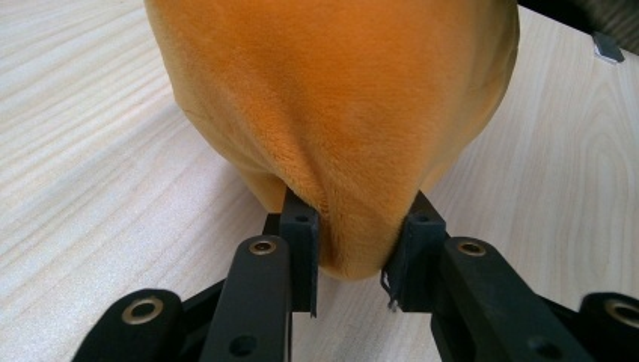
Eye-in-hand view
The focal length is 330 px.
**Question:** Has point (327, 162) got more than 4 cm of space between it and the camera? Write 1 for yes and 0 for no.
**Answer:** 1

